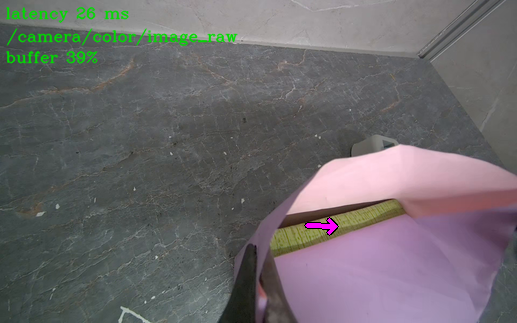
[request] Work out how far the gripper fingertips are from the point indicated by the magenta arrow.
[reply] ~6.1 centimetres.
